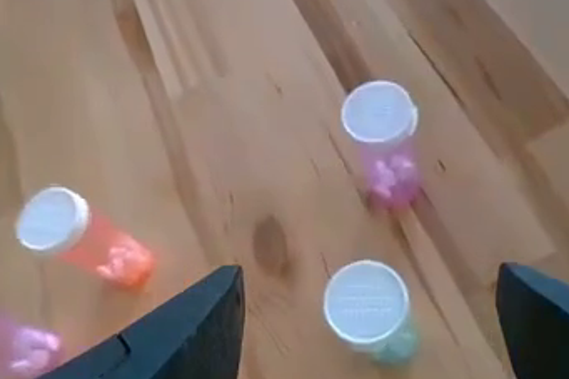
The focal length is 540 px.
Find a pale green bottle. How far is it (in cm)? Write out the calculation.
Pixel: (366, 306)
Edges: (327, 324), (410, 305)
Apparent span = √((410 - 327)² + (324 - 305)²) = 85 px
Real span ≈ 2.6 cm
Distance = focal length × real span / apparent span = 540 × 2.6 / 85 = 16.5 cm
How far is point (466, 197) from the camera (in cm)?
23.8
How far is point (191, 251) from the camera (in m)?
0.26
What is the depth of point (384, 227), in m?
0.24
